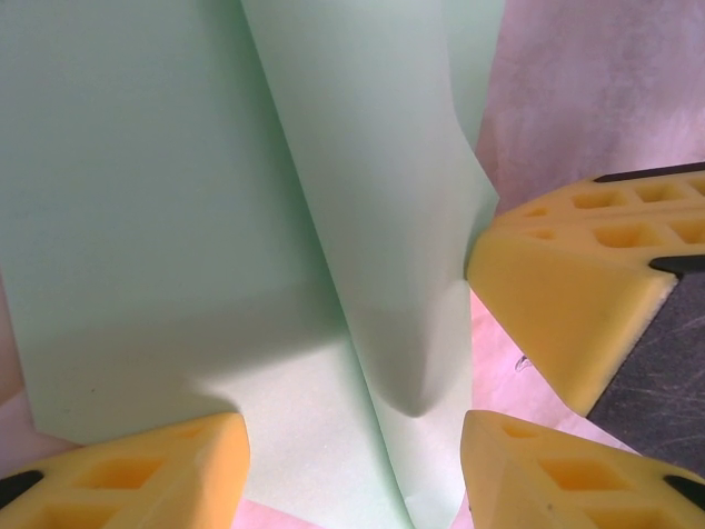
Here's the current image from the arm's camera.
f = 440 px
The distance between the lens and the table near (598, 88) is 14 centimetres.
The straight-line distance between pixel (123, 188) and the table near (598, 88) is 15 centimetres.
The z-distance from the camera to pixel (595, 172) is 16 centimetres.
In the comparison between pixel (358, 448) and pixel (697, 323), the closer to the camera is pixel (697, 323).
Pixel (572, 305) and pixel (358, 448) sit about 7 centimetres from each other.
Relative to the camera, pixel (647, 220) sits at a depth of 8 centimetres.
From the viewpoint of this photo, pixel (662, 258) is 7 centimetres away.
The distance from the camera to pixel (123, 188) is 6 centimetres.
